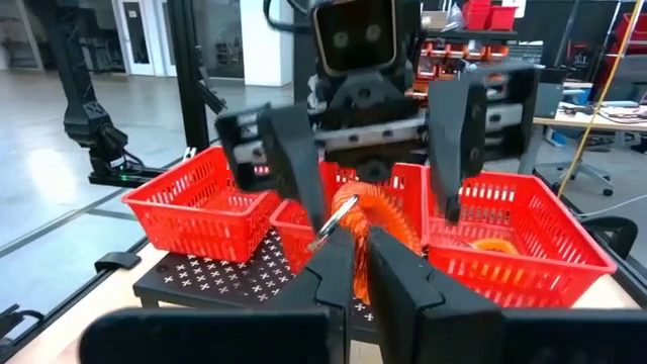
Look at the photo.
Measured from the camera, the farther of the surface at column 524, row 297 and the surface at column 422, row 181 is the surface at column 422, row 181.
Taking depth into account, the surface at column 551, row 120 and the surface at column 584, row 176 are 1.487 m apart.
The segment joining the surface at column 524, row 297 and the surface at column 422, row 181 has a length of 0.125 m.
